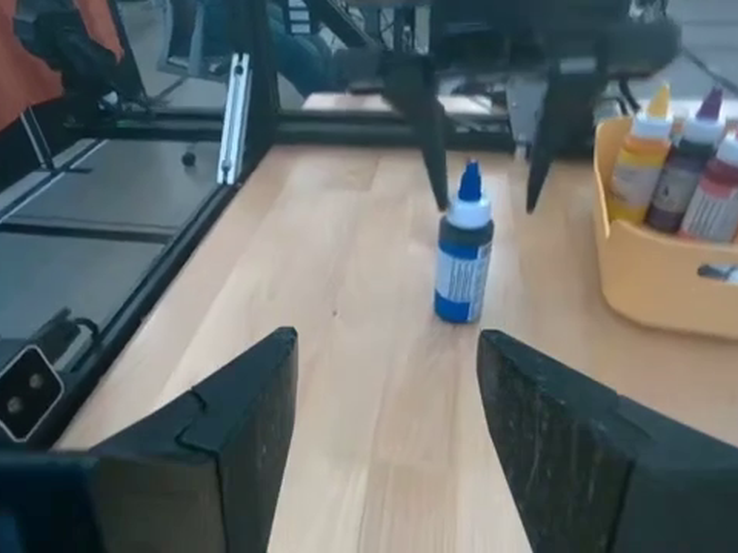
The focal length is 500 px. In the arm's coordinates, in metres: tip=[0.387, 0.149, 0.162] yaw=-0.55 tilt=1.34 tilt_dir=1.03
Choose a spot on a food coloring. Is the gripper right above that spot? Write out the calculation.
Food coloring: pixel (697, 146)
Where the gripper would land: below the image
Error right in the image ≈ 0.247 m
Error up in the image ≈ 0.277 m
Image right, in the arm's axes = (cos(yaw), sin(yaw)) = (cos(-0.55), sin(-0.55)) = (0.853, -0.523)
Image up, in the arm's axes = (-sin(yaw), cos(yaw)) = (0.523, 0.853)
Move = error right * image right + error up * image up = 0.247 * (0.853, -0.523) + 0.277 * (0.523, 0.853) = (0.356, 0.107) m
New position = tip + move = (0.387, 0.149) + (0.356, 0.107) = (0.743, 0.256) m
Length of the move = sqrt(0.356^2 + 0.107^2) = 0.372 m
Lined up (within 0.02 m)? 0.372 >= 0.02, so no
